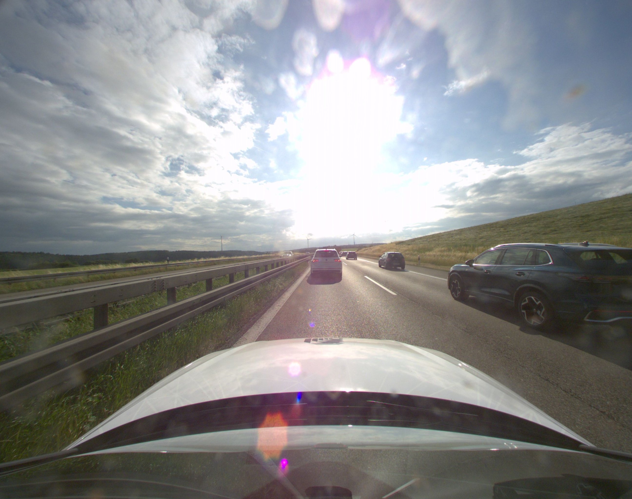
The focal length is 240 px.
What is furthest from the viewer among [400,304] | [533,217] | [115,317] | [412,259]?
[533,217]

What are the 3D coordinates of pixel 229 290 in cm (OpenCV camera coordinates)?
(-215, 99, 558)

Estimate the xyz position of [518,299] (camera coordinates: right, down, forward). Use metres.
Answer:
(4.05, 1.03, 4.83)

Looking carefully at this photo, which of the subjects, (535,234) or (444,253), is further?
(535,234)

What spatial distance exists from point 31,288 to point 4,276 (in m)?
1.14

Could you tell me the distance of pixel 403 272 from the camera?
636 inches

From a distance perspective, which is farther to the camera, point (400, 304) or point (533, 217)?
point (533, 217)

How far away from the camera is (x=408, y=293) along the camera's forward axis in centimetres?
827

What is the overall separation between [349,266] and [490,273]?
16606 mm

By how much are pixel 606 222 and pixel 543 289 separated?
47213 millimetres

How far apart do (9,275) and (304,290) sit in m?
16.4

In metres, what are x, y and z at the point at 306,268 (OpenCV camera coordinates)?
(-1.19, 1.79, 20.81)

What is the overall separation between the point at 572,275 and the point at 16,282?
860 inches

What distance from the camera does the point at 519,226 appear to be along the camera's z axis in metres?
58.1

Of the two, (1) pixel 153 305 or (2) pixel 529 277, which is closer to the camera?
(2) pixel 529 277

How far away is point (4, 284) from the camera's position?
12.0 meters

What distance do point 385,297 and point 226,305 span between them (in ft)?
15.7

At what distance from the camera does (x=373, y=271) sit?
1730cm

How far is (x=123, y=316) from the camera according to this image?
4428 millimetres

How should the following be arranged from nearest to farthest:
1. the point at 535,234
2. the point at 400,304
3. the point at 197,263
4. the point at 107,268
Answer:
the point at 400,304, the point at 107,268, the point at 197,263, the point at 535,234

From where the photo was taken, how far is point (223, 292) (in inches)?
209

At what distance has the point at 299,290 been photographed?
30.3 feet

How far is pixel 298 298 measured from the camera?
25.0 ft
